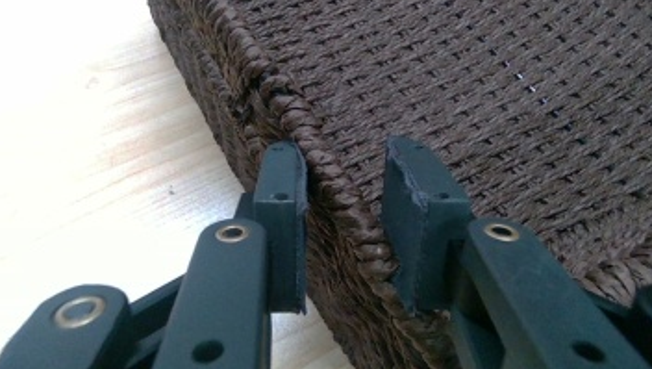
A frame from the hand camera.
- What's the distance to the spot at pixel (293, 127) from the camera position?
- 11.0 cm
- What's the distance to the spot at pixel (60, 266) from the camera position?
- 19.4 cm
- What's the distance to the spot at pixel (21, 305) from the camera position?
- 18.5 cm
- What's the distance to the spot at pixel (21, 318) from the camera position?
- 18.3 cm
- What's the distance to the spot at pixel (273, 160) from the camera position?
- 9.8 cm
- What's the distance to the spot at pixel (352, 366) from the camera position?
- 18.3 cm
